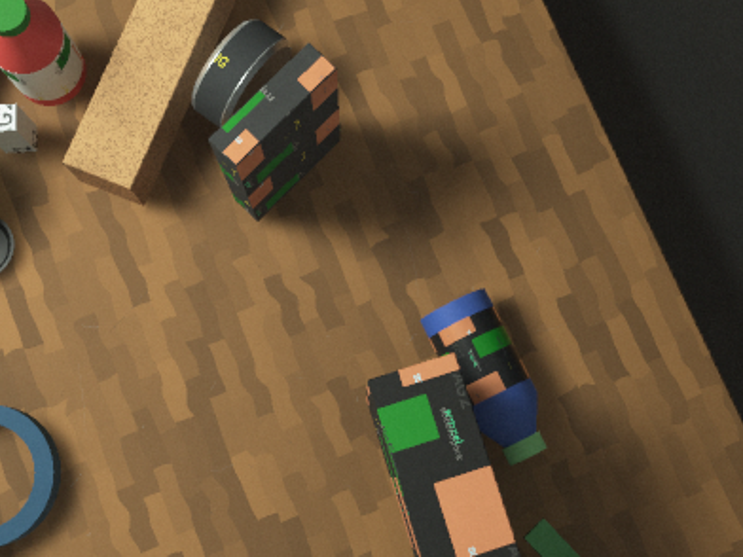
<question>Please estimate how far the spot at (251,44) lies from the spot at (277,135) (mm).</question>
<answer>124 mm</answer>
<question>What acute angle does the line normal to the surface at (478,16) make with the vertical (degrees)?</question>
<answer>0°</answer>
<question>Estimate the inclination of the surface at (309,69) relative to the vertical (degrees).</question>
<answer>90°</answer>
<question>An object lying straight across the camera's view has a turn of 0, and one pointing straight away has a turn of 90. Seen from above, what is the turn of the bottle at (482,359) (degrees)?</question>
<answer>64°</answer>
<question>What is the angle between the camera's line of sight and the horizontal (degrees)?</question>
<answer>81°</answer>
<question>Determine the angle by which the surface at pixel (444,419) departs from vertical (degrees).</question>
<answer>90°</answer>
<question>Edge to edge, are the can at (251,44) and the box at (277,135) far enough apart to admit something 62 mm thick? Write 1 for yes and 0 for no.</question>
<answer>0</answer>
